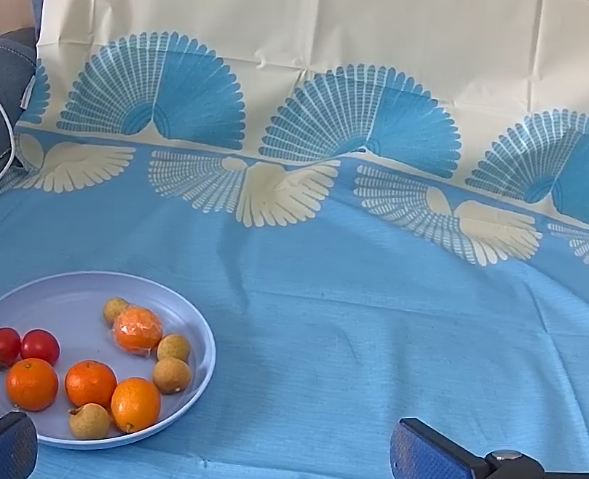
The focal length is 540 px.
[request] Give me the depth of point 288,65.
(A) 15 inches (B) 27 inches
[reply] B
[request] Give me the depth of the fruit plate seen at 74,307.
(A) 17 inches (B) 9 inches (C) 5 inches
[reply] A
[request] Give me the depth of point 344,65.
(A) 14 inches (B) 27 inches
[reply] B
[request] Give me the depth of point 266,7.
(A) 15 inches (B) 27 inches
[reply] B
